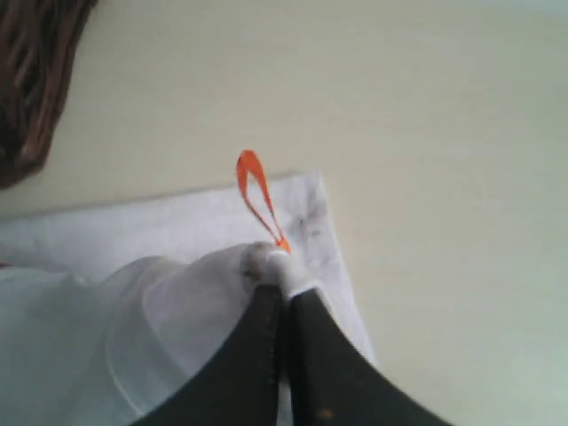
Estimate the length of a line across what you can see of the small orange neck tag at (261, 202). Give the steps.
Real size ≈ 1.6 cm
Endpoints: (248, 207), (271, 199)
Size in the image = sqrt((271 - 248)^2 + (207 - 199)^2) = 24 px
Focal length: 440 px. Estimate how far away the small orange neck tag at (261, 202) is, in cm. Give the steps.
Depth = focal length * real size / size in the image = 440 * 1.6 / 24 = 29.3 cm
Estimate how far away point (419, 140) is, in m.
0.330
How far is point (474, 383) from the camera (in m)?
0.257
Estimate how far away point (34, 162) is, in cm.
26.4
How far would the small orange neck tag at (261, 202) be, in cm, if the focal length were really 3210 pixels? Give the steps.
Depth = focal length * real size / size in the image = 3210 * 1.6 / 24 = 214.0 cm
